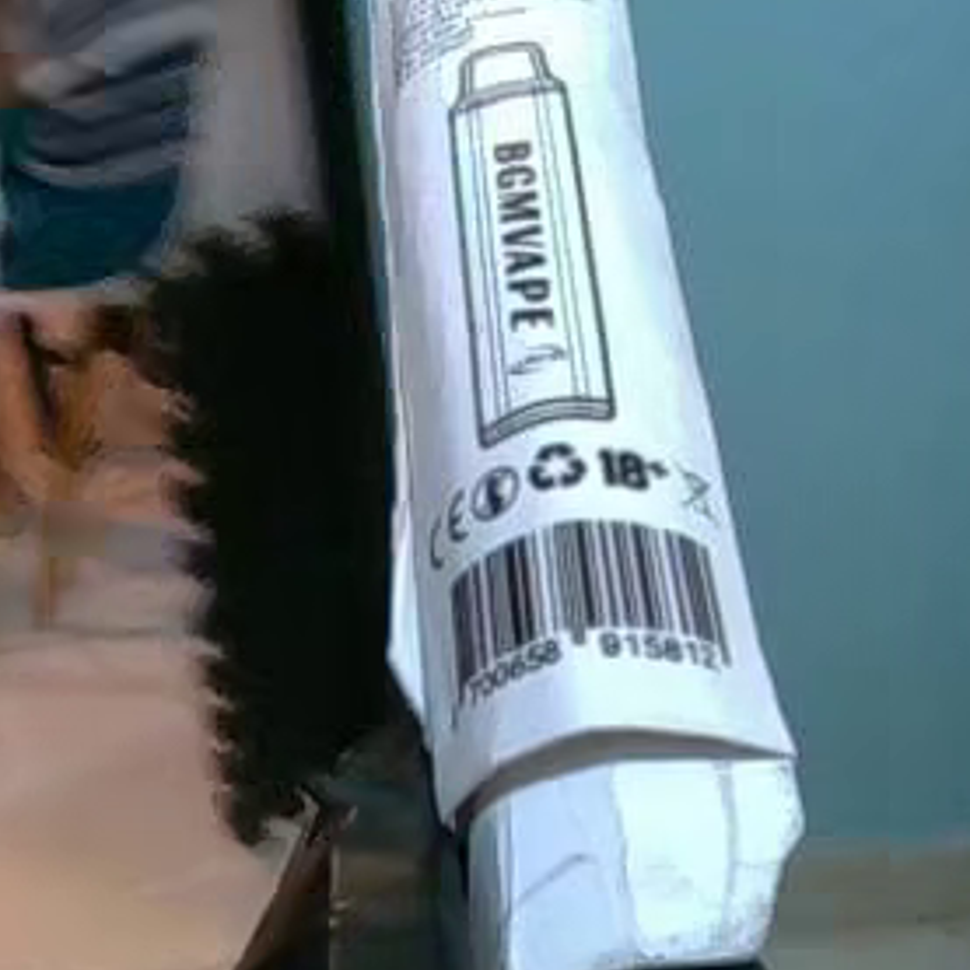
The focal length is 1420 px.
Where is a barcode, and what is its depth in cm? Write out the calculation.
Location: (576, 579)
Edge pixels: (451, 609), (717, 587)
Size in the image = √((717 − 451)² + (609 − 587)²) = 267 px
Physical size ≈ 1.6 cm
Distance = focal length × physical size ÷ size in the image = 1420 × 1.6 ÷ 267 = 8.5 cm
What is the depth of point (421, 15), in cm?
13.1
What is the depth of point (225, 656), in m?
1.078
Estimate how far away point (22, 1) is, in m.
1.134
